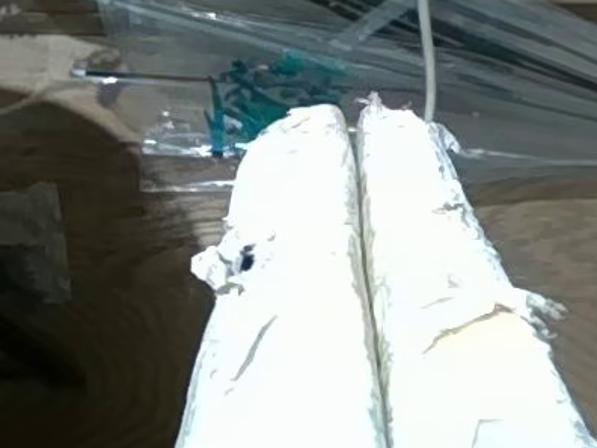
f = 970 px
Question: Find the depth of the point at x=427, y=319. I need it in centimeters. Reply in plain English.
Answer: 8.1 centimeters, roughly.

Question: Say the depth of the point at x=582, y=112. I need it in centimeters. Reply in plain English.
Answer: 72.8 centimeters or so.

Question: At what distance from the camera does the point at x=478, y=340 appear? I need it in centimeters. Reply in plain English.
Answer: Approximately 8.0 centimeters.

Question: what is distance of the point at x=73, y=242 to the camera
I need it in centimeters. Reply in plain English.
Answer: 77.6 centimeters from the camera.

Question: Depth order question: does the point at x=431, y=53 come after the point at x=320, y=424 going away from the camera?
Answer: yes

